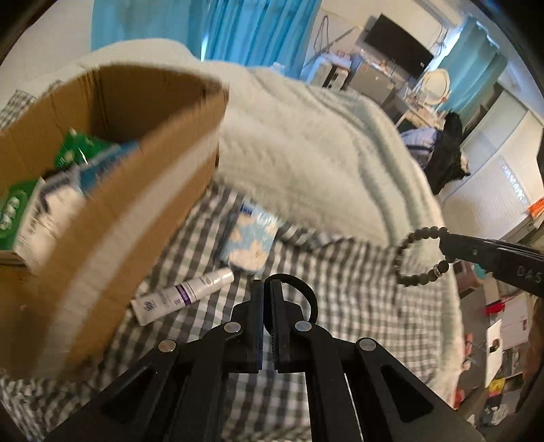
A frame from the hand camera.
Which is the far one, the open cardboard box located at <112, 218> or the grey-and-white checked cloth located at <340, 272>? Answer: the grey-and-white checked cloth
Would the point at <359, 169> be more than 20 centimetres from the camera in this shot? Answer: yep
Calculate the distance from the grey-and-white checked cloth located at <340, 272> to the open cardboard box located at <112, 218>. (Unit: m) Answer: 0.28 metres
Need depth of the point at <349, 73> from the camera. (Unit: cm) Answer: 127 centimetres
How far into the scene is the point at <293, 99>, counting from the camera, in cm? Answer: 46 centimetres
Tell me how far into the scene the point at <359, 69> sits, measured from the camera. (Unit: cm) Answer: 119 centimetres
